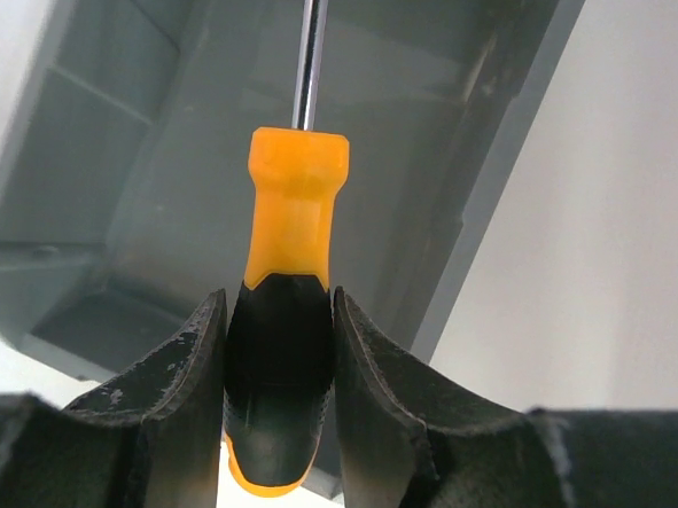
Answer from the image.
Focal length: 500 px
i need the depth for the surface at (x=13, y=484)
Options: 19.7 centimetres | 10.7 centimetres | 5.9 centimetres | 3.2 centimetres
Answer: 3.2 centimetres
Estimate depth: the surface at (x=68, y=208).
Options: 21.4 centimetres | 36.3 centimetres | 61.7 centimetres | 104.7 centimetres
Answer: 36.3 centimetres
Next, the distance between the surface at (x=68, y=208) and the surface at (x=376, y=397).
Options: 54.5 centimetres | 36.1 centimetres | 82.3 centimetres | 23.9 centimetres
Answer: 36.1 centimetres
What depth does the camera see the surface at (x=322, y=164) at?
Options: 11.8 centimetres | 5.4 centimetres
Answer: 11.8 centimetres
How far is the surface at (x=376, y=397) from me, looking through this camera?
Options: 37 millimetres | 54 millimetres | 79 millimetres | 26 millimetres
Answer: 79 millimetres
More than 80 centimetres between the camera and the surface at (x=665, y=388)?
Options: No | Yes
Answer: No
